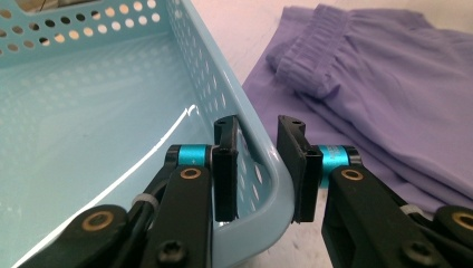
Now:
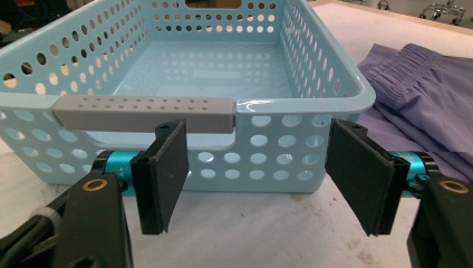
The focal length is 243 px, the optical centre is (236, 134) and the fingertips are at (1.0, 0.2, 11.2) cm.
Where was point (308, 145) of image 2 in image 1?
[232, 238]
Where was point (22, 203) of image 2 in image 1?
out of view
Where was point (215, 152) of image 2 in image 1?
out of view
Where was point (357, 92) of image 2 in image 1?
[270, 188]
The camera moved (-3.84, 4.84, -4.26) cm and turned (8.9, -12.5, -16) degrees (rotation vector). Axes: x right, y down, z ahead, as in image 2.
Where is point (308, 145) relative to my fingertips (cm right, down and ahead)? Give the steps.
Same point in image 1: (232, 238)
Lens distortion: small
Corrected for the turn = (232, 238) rotated by (-8.9, 12.5, 16) degrees = (250, 289)
Shift in y = 289 - 145 = 144 px
Pixels from centre = 289 - 134 = 155 px
Depth = (focal length * move down - pixels from centre * move ahead) / shift = (243 * 4.84 - 155 * (-4.26)) / 144 = (1176.12 - (-660.3)) / 144 = 1836.42 / 144 = 12.8 cm
Right of the camera = (x - centre x) * depth / focal length = (308 - 236) * 12.8 / 243 = 3.8 cm
Down from the camera = (y - centre y) * depth / focal length = (145 - 134) * 12.8 / 243 = 0.6 cm
From the fingertips = (right, down, depth) - fingertips = (3.8, 0.6, 12.8) - (1.0, 0.2, 11.2) = (2.8, 0.4, 1.6) cm
Would the fingertips close on that exact spot? maybe
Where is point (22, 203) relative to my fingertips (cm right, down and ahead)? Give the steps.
Same point in image 1: out of view, so can't triangulate
Depth: about 16.2 cm
Right of the camera: about -14.4 cm
Down from the camera: about 4.7 cm
From the fingertips = (right, down, depth) - fingertips = (-14.4, 4.7, 16.2) - (1.0, 0.2, 11.2) = (-15.4, 4.5, 5.0) cm
Would the fingertips close on that exact spot? no
